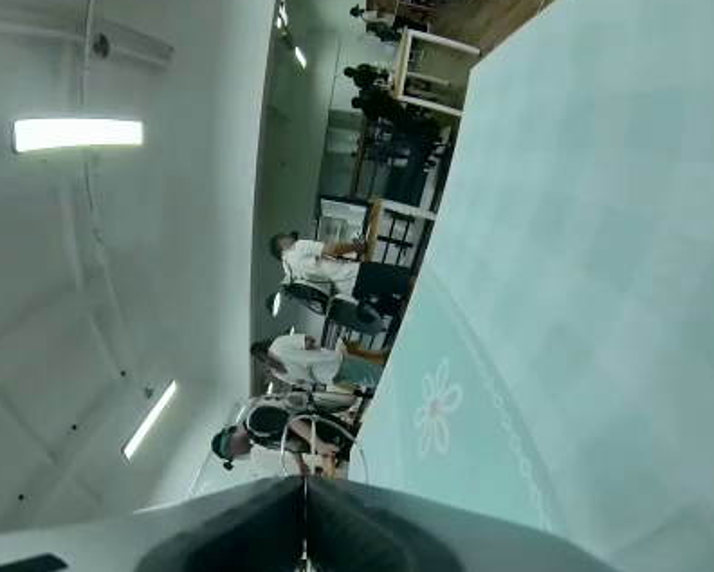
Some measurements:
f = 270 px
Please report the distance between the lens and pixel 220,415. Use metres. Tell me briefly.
3.88 metres or so.
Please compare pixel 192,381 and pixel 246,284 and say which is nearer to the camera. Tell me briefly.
Pixel 246,284 sits closer.
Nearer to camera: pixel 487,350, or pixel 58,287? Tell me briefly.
Pixel 487,350.
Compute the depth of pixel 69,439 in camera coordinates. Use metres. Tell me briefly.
Roughly 1.69 metres from the viewpoint.
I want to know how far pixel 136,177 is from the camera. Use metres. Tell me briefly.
Somewhere near 2.69 metres.
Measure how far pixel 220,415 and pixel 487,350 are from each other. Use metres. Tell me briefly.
Best guess: 4.81 metres.
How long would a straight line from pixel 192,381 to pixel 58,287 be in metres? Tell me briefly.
They're about 3.10 metres apart.
